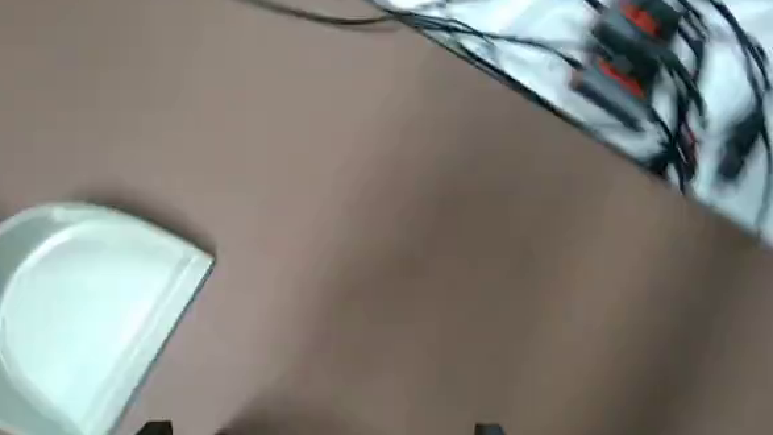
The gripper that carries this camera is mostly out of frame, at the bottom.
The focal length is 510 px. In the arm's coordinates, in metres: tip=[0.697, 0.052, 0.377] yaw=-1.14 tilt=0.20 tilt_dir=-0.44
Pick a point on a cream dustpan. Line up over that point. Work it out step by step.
Cream dustpan: at (63, 303)
Going straight down, the gripper lands at: (296, 316)
Error right in the image ≈ -0.226 m
Error up in the image ≈ 0.015 m
Image right, in the arm's axes = (cos(yaw), sin(yaw)) = (cos(-1.14), sin(-1.14)) = (0.418, -0.909)
Image up, in the arm's axes = (-sin(yaw), cos(yaw)) = (0.909, 0.418)
Move = error right × image right + error up × image up = -0.226 × (0.418, -0.909) + 0.015 × (0.909, 0.418) = (-0.081, 0.212) m
Goal = tip + move = (0.697, 0.052) + (-0.081, 0.212) = (0.616, 0.264) m
Distance to move = √((-0.081)² + 0.212²) = 0.227 m
Lined up to begin with (within 0.02 m)? 0.227 ≥ 0.02, so no
